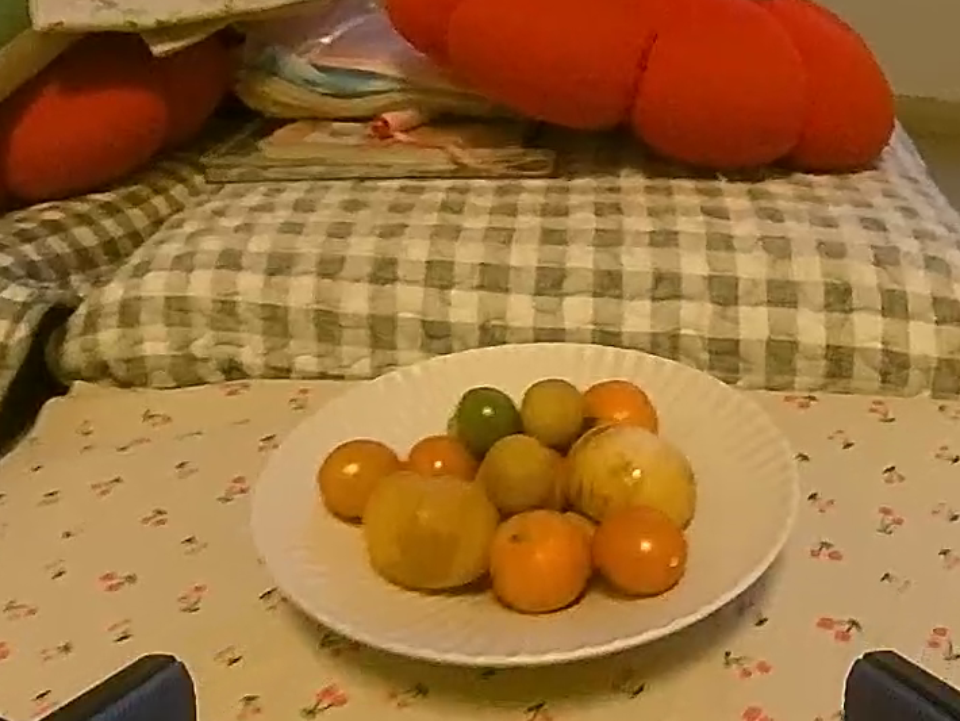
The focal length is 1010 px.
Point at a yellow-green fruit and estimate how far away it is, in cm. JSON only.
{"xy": [515, 476], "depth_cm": 36.5}
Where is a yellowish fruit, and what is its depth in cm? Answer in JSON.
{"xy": [426, 532], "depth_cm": 35.5}
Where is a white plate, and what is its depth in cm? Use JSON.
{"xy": [733, 445], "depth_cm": 41.1}
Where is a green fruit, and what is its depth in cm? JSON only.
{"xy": [486, 415], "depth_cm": 40.6}
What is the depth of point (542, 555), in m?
0.348
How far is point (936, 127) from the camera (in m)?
2.238
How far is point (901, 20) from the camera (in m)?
2.132
